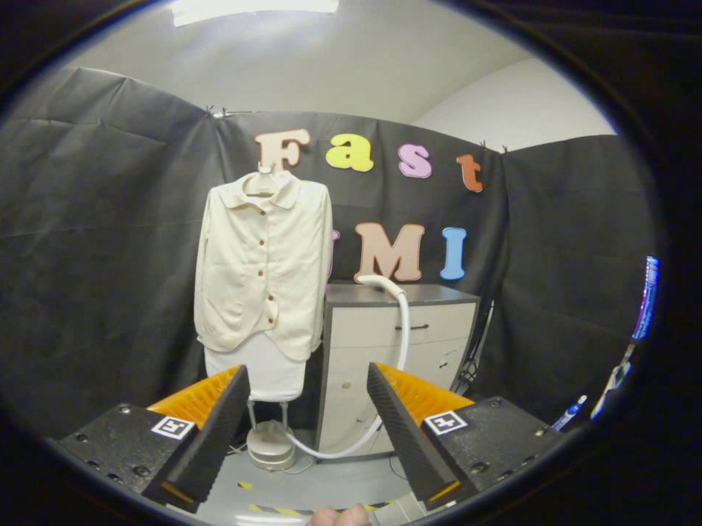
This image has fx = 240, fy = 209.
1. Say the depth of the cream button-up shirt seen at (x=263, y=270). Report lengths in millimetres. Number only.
682
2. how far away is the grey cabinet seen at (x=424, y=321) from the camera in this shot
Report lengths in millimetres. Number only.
737
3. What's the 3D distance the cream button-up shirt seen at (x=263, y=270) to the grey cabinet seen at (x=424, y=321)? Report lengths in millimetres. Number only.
540
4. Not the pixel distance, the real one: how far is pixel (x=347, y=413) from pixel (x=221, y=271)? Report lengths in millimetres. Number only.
741
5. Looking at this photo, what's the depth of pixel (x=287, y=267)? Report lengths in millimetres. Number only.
694
